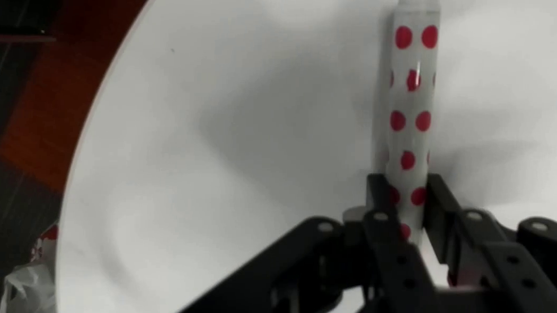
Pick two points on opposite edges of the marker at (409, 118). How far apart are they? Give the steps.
True size ≈ 1.7 cm
Edge pixels: (388, 117), (431, 120)
Size in the image = √((431 − 388)² + (120 − 117)²) = 43 px
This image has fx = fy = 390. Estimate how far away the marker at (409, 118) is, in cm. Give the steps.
Depth = focal length × true size / size in the image = 390 × 1.7 / 43 = 15.4 cm
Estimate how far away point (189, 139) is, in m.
0.18
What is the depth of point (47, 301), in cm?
78.3
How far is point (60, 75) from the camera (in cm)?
93.6
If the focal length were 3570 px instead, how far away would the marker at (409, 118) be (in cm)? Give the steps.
Depth = focal length × true size / size in the image = 3570 × 1.7 / 43 = 141.1 cm
